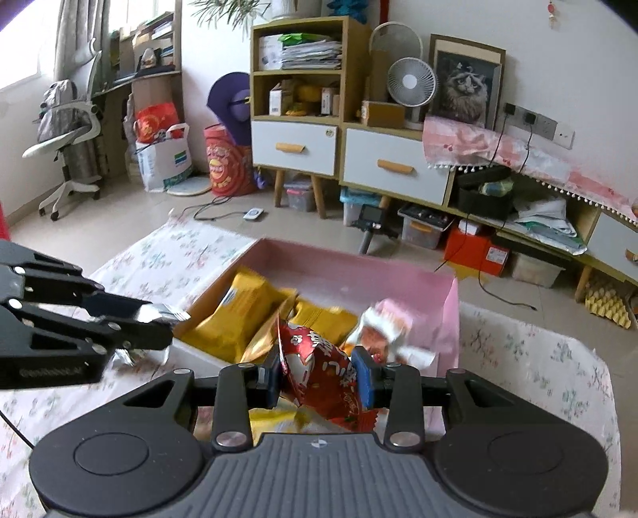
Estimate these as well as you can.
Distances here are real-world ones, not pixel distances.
| the spot at pixel x=365, y=363 / the spot at pixel x=269, y=269 distance | 30.0 centimeters |
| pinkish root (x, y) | Not in frame |
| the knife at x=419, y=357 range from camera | No knife visible |
| the yellow packet at x=279, y=418 camera depth | 20.4 centimeters |
| red snack packet in view | True |
| real distance the spot at pixel x=398, y=264 to the spot at pixel x=179, y=279 | 29.0 centimeters |
